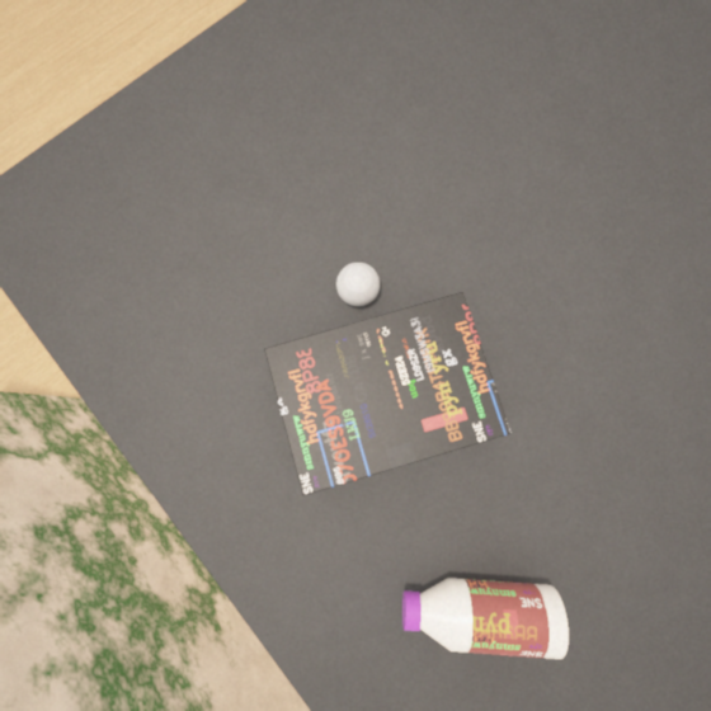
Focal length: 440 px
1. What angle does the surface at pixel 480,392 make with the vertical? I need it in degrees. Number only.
90
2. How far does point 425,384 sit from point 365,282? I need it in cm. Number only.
11.2
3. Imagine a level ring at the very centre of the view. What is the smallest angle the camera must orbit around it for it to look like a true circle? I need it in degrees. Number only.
9
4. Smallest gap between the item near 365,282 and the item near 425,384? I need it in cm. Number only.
2.2
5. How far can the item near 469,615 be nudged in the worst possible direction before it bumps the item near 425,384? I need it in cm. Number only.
10.7
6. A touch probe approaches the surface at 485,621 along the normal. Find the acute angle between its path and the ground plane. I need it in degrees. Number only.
77
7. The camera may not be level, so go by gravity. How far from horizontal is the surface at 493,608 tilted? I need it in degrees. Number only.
33
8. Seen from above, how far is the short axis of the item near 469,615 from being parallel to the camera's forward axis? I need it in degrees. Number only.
4
